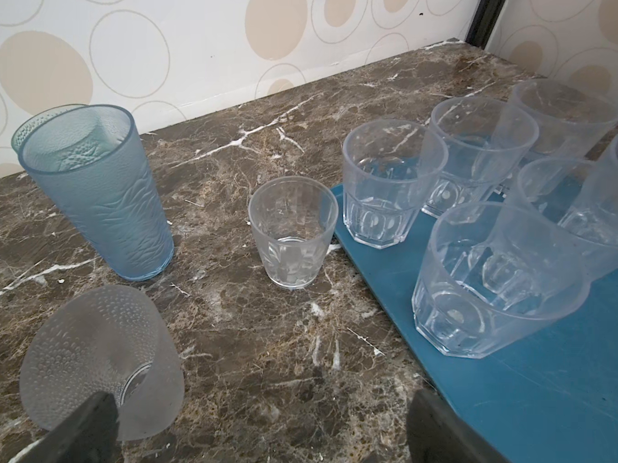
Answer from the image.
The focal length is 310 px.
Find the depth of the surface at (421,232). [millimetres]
Maybe 345 millimetres.
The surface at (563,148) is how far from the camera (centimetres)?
I'd say 32 centimetres.
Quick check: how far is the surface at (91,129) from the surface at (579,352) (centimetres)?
That's roughly 42 centimetres.
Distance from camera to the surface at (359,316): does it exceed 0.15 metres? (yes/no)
Yes
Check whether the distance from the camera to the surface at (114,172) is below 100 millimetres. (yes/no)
No
